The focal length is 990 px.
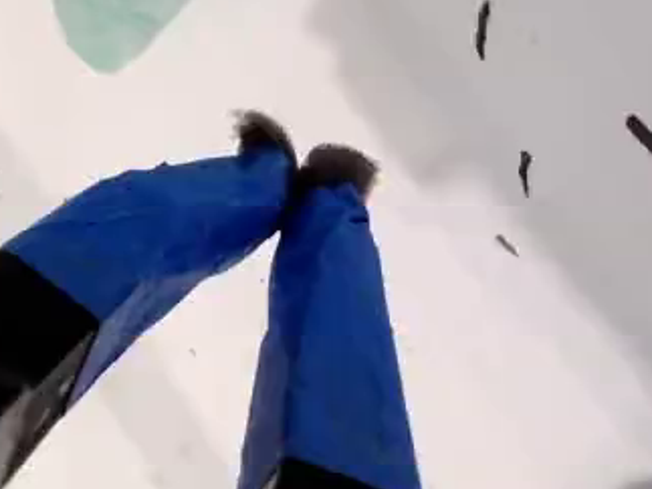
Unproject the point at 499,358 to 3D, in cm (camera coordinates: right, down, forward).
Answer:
(3.9, 2.6, 22.6)

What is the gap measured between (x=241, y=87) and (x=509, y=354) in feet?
0.297

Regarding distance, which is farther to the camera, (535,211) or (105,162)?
(105,162)

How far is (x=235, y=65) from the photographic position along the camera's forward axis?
0.241 metres

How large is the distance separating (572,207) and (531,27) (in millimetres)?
37

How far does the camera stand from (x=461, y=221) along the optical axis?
0.722 feet

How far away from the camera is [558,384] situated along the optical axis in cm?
22.0

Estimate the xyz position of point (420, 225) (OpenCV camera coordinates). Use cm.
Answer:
(2.2, -0.4, 22.6)

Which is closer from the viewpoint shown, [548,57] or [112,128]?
[548,57]

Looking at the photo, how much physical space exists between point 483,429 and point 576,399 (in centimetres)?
2.6

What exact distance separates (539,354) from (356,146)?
0.062 metres

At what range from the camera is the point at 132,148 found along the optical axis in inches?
10.68

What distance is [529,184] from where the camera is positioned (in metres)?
0.208

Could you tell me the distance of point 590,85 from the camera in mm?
194

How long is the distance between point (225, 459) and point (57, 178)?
0.098 m

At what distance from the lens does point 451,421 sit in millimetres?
240

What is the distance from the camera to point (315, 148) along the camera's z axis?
0.773 feet

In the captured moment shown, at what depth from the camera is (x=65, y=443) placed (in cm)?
33.9

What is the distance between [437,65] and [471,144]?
1.8 centimetres

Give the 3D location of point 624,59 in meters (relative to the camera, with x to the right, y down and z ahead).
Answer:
(0.056, -0.034, 0.189)
